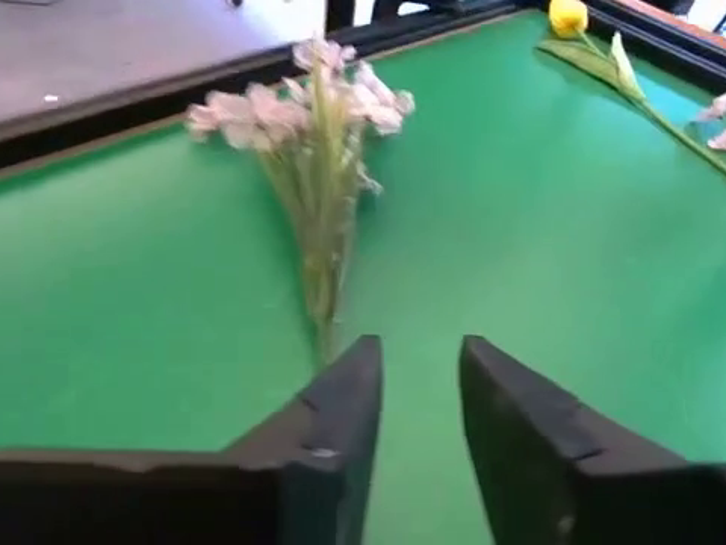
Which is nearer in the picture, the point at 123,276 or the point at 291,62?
the point at 123,276

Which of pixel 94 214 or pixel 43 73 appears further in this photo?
pixel 43 73

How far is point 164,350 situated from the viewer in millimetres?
211

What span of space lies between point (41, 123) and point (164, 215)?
0.096 meters

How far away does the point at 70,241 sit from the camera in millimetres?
242

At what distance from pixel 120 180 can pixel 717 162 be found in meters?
0.438

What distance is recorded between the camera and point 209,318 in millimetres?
225

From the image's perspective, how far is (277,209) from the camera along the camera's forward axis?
0.919ft

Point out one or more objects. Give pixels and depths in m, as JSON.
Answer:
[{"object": "whitish spray", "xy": [307, 127], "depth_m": 0.257}]

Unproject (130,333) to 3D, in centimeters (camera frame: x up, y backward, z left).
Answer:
(-2.7, -21.3, 10.2)

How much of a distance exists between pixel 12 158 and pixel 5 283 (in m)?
0.091

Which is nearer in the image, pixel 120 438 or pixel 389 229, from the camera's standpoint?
pixel 120 438

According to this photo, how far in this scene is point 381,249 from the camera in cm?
27.2

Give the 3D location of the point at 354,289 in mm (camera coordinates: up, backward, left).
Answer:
(-9, -249, 4)

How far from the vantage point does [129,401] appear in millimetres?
193

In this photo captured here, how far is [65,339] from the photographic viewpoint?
207 mm

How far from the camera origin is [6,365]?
0.643 feet

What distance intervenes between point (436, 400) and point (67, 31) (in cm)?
227.1
